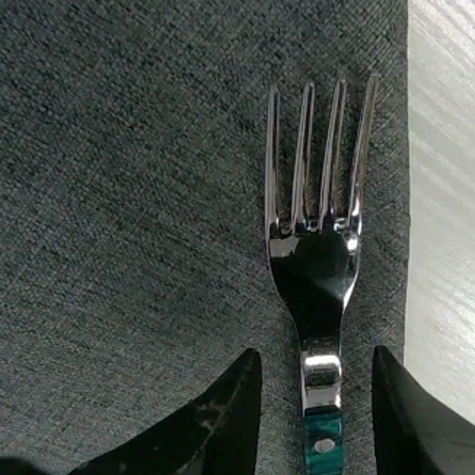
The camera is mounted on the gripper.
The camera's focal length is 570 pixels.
<question>How close are the fingertips to the fork at (318, 290), distance-wise? Measure in mm.</question>
<answer>Roughly 16 millimetres</answer>
<question>If the end effector travels 26 millimetres straight along where it's pointed, does it stop short of the napkin at (61, 190)?</question>
<answer>No</answer>
<question>So is the napkin at (61, 190) left of the fingers, or right of them?</question>
<answer>Left</answer>
